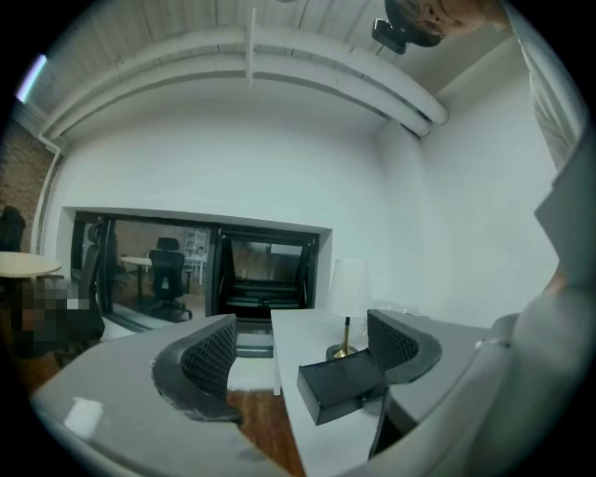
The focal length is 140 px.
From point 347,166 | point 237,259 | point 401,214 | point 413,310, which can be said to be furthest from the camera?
point 237,259

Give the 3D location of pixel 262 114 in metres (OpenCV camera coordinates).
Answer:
(-0.350, -1.168, 1.030)

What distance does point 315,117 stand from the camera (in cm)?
116.1

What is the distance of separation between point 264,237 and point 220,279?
0.569 m

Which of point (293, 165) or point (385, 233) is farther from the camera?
point (385, 233)

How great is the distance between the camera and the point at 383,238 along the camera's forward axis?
114.1 cm

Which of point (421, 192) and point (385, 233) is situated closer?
point (421, 192)

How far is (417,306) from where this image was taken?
78.7 cm

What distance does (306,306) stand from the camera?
1.268m

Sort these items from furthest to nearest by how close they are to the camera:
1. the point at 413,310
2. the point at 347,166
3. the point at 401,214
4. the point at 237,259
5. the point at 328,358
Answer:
the point at 237,259
the point at 347,166
the point at 401,214
the point at 413,310
the point at 328,358

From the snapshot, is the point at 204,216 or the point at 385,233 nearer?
the point at 204,216

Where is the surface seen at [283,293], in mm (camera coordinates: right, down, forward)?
(-197, 672, 1642)

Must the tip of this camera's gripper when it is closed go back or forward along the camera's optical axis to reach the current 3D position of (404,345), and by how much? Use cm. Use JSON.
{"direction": "back", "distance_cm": 6.3}

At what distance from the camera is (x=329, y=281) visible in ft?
3.318

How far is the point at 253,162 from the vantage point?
968mm

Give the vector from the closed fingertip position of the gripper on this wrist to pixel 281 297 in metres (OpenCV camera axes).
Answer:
(-0.222, 0.647, 1.483)

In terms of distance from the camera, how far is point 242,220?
99.4 cm

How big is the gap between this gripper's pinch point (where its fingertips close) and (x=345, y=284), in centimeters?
33.1

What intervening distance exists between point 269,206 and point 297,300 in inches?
44.51

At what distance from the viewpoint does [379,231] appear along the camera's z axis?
1.140 meters

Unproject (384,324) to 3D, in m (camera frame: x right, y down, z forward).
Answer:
(0.049, 0.049, 0.066)

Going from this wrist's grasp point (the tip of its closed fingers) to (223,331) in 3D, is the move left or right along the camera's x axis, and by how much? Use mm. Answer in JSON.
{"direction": "left", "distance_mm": 51}

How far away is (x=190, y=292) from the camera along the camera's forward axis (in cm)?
103.1

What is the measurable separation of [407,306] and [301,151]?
1516 millimetres

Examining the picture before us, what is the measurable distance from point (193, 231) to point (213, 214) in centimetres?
42.0

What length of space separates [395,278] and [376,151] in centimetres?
130.1

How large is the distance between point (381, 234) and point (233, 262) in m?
1.524
